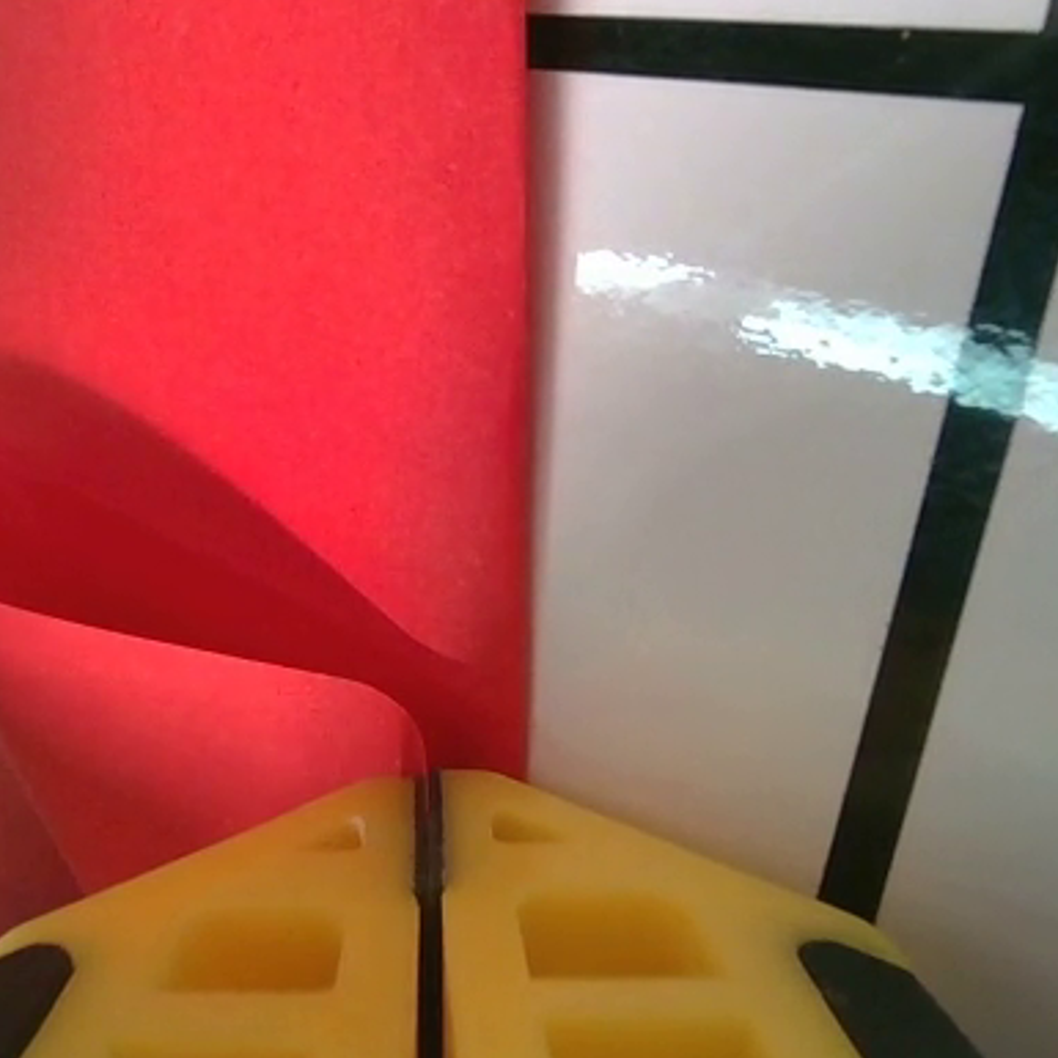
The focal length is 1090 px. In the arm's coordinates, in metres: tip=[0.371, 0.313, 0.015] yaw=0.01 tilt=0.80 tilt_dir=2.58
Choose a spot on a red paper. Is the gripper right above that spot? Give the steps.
Red paper: at (199, 476)
Going straight down, the gripper lands at: (456, 820)
Offset right in the picture ~ -0.029 m
Offset up in the picture ~ 0.029 m
Picture right, in the arm's axes = (cos(yaw), sin(yaw)) = (cos(0.01), sin(0.01)) = (1.000, 0.010)
Picture up, in the arm's axes = (-sin(yaw), cos(yaw)) = (-0.010, 1.000)
Move = offset right * picture right + offset up * picture up = -0.029 * (1.000, 0.010) + 0.029 * (-0.010, 1.000) = (-0.029, 0.029) m
Goal = tip + move = (0.371, 0.313) + (-0.029, 0.029) = (0.342, 0.342) m
Length of the move = sqrt((-0.029)**2 + 0.029**2) = 0.041 m
Lined up (within 0.02 m)? 0.041 >= 0.02, so no
